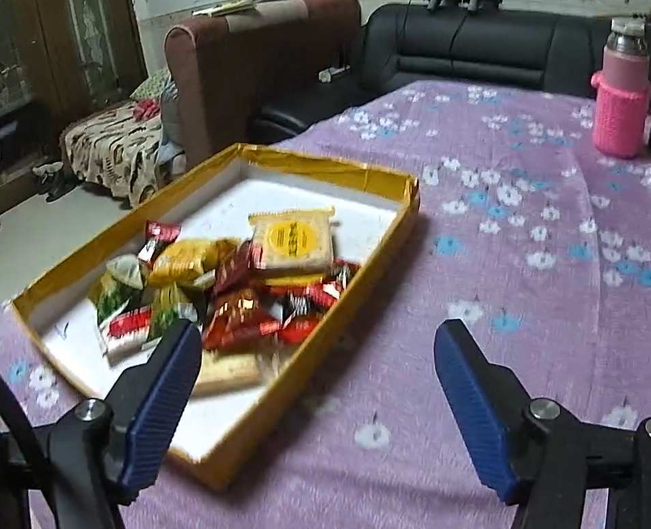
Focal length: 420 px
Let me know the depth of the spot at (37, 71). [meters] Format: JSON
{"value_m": 2.212}
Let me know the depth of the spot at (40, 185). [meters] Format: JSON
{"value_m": 2.429}
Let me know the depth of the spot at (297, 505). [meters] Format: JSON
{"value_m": 0.196}
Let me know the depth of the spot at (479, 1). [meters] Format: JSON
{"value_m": 1.345}
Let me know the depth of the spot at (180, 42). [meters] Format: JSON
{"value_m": 1.223}
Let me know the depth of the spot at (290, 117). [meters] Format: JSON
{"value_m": 1.412}
